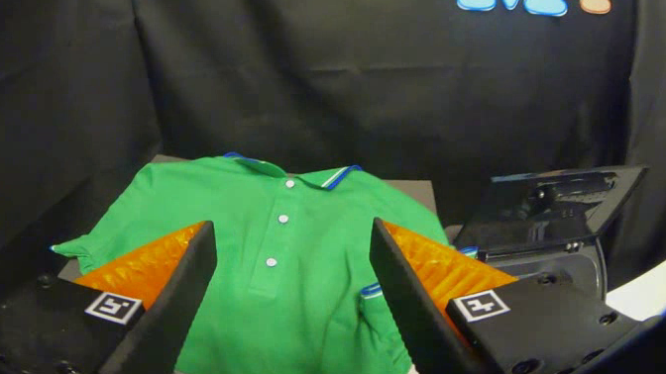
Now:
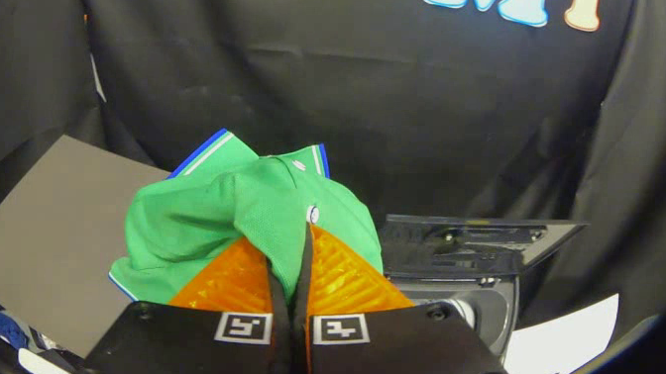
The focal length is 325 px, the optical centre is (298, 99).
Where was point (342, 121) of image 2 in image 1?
[402, 131]
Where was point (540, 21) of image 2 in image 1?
[561, 10]
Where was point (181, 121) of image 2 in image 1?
[245, 150]
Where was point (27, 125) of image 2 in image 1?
[88, 160]
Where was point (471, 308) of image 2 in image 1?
[566, 272]
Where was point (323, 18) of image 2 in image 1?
[375, 34]
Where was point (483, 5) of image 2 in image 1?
[510, 4]
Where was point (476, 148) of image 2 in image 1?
[526, 141]
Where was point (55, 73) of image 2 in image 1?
[115, 107]
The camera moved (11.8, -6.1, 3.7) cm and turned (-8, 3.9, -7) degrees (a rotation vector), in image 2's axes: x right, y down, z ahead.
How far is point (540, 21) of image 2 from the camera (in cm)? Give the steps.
Match in image 1: (561, 10)
Lens distortion: too large to triangulate
Depth by eye ≈ 67.6 cm
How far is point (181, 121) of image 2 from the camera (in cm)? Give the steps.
Match in image 1: (245, 150)
Lens distortion: too large to triangulate
Depth by eye ≈ 97.6 cm
